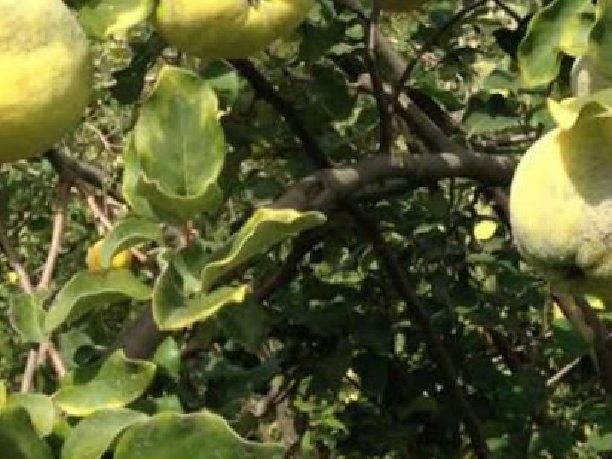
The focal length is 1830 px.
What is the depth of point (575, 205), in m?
0.741
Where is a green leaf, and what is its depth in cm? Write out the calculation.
Location: (207, 274)
Edges: (156, 317), (320, 213)
Span in pixels = sqrt((320 - 156)**2 + (317 - 213)**2) = 194 px
Real span ~ 8.0 cm
Distance from the camera = focal length * real span / span in pixels = 1830 * 8.0 / 194 = 75.5 cm
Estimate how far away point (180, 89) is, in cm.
79.7
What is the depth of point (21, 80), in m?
0.727
